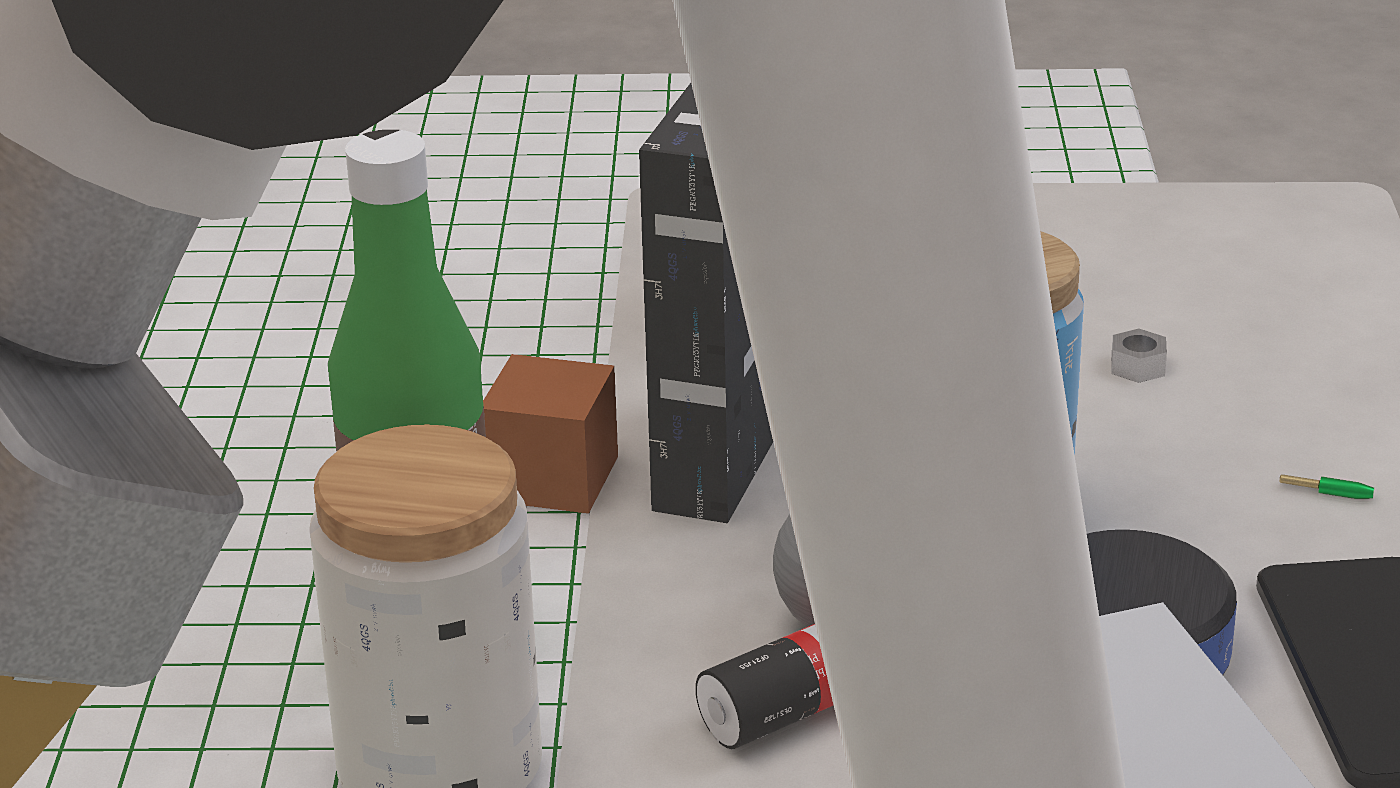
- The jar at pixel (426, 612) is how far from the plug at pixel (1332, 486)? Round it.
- 0.45 m
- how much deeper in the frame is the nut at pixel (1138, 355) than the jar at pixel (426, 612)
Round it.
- My estimate is 0.32 m.
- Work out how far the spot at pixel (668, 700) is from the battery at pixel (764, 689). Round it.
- Best guess: 0.06 m.
